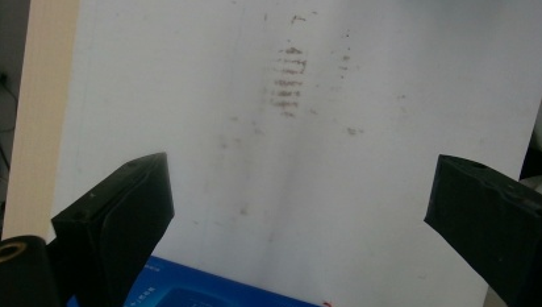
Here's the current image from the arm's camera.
### Distance from the surface at (167, 75) to the smudged white sheet seen at (308, 129)? Measure in mm.
About 170 mm, straight-line.

### Please give distance of the surface at (8, 228) from the surface at (407, 32). Measure in mm.
About 549 mm, straight-line.

### I want to know how far the smudged white sheet seen at (308, 129) is from the camera. Measure in mm.
Close to 299 mm.

### How far from the camera would you say the surface at (58, 37) is? Measure in mm.
364 mm or so.

### Along the viewing direction, how far away is the surface at (167, 75)? Measure in mm.
Maybe 323 mm.

### How far does the surface at (503, 153) lie from the point of view of this shot? Measure in mm.
The depth is 271 mm.

